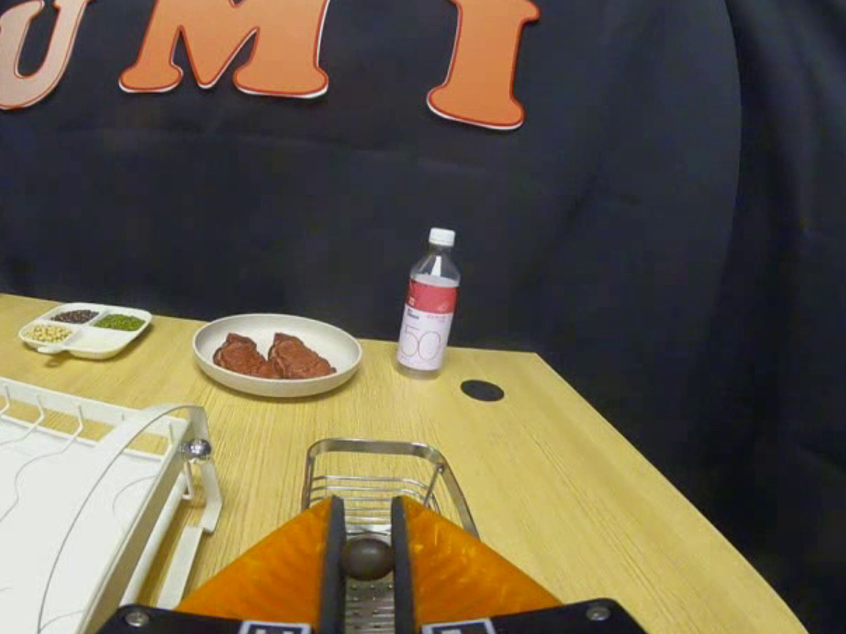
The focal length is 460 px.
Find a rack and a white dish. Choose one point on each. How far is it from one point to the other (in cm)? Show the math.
Rack: at (379, 476), depth: about 33.7 cm
White dish: at (254, 326), depth: about 60.5 cm
Difference in the image plane: about 20.3 cm
Depth difference = 60.5 - 33.7 = 26.8 cm
Distance = sqrt(difference in the image plane^2 + depth difference^2) = sqrt(20.3^2 + 26.8^2) = 33.6 cm
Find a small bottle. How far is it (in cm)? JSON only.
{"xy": [435, 277], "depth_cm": 52.1}
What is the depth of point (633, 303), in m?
0.698
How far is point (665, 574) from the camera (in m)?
0.216
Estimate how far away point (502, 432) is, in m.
0.424
